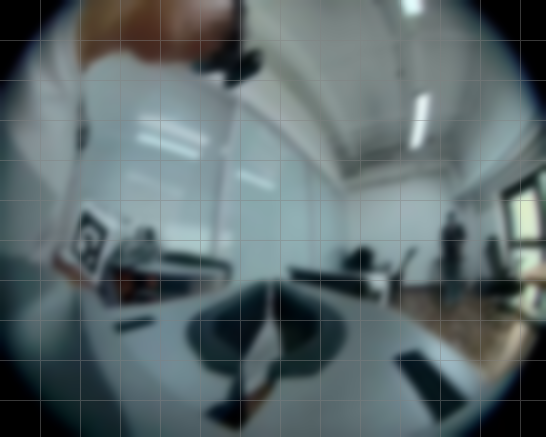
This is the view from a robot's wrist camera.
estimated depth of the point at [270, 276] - 82 centimetres.
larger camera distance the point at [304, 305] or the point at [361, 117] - The point at [361, 117].
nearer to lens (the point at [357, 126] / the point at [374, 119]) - The point at [374, 119].
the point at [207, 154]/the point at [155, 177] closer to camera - The point at [155, 177].
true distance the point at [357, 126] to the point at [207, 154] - 251 centimetres.
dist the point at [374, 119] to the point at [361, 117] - 23 centimetres.
